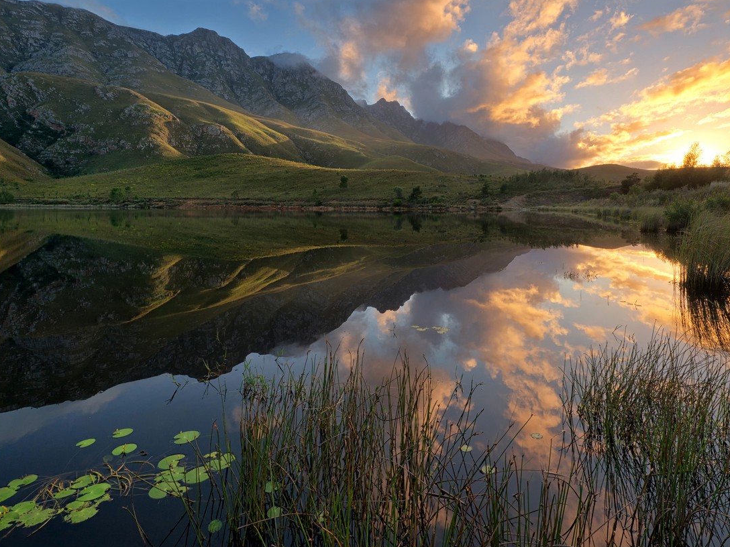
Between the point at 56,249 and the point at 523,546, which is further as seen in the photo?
the point at 56,249

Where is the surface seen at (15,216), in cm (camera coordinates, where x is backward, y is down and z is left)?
(-5430, -730, 4445)

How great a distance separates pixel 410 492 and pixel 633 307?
10938mm

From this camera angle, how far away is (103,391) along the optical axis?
6.95m

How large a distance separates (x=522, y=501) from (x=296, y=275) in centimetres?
1446

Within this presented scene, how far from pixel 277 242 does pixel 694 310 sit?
79.2ft

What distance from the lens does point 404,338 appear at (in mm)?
9348

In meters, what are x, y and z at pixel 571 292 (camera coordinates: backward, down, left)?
(-13.35, 0.68, -7.25)

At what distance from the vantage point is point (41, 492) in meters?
4.27

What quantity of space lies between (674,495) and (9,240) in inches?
1404

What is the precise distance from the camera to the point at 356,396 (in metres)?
4.58

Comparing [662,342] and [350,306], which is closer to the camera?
[662,342]

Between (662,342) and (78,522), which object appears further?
(662,342)

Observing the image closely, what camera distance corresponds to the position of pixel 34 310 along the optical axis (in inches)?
471

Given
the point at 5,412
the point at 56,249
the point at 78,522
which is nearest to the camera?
the point at 78,522

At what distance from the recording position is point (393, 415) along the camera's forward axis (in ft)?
19.0

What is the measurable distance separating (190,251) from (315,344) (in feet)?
58.7

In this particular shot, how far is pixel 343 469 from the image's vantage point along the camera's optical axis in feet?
13.5

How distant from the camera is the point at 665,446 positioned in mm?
3816

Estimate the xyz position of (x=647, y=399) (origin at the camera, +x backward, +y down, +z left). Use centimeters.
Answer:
(-524, 177, -396)

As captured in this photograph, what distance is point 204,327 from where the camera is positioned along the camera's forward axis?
34.2 feet

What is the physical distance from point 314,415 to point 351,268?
47.7 feet

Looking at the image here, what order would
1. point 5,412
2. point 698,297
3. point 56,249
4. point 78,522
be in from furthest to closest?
point 56,249 > point 698,297 > point 5,412 > point 78,522
